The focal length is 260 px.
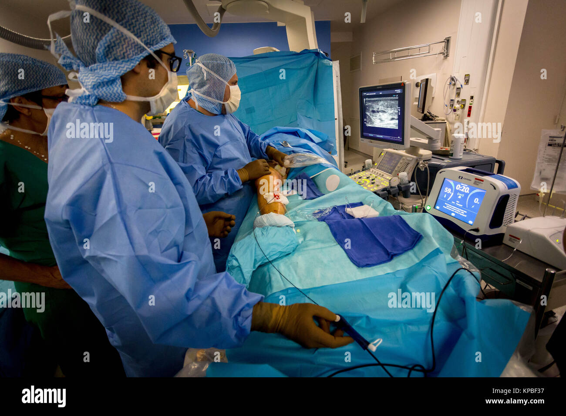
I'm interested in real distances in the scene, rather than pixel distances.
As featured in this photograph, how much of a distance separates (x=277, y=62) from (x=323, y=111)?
66 cm

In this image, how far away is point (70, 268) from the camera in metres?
0.70

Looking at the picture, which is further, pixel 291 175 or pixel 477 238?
pixel 291 175

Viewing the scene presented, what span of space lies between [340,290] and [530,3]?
13.1 feet

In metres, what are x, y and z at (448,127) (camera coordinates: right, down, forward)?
(1.62, -0.79, 2.58)

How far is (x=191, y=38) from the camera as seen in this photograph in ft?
15.8

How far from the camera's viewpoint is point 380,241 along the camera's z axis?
3.69 feet

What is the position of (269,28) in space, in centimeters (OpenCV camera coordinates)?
(-26, -348, 512)

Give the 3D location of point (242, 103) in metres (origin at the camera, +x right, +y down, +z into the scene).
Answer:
(-0.43, -1.11, 2.79)

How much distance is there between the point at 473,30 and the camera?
3383 mm

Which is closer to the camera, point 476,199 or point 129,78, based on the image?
point 129,78

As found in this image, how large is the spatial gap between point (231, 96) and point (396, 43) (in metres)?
4.58

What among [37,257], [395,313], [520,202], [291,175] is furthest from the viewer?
[520,202]

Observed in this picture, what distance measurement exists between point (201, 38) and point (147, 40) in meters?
5.03

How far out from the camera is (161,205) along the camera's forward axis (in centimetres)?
69

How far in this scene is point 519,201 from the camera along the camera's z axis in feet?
11.6

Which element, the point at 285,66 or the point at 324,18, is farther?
the point at 324,18

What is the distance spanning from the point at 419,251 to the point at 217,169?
1.17 meters

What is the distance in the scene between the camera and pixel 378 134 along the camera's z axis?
2.01m

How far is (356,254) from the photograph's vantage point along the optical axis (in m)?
1.08

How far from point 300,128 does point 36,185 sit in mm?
2189

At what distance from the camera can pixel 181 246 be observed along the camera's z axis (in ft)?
2.43

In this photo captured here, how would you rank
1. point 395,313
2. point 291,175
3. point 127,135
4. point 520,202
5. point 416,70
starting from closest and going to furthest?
1. point 127,135
2. point 395,313
3. point 291,175
4. point 520,202
5. point 416,70
